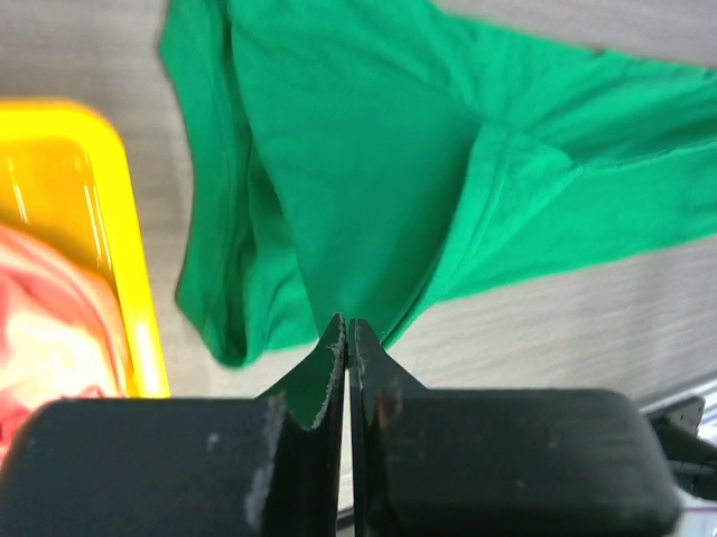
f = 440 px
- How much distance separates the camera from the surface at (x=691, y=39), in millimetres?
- 388 mm
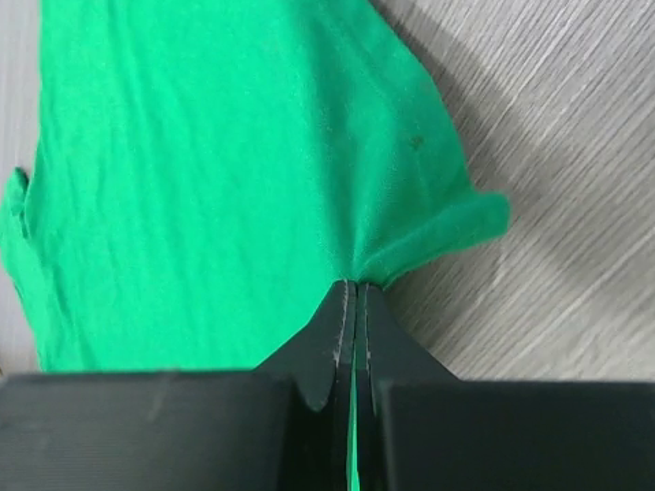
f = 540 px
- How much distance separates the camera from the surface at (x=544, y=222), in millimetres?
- 201 mm
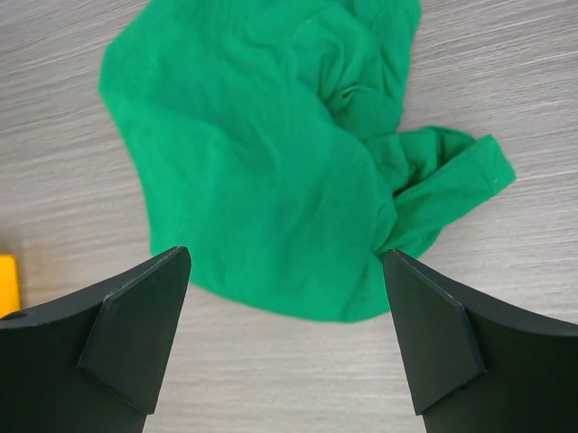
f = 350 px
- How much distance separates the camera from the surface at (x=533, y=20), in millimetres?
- 275 mm
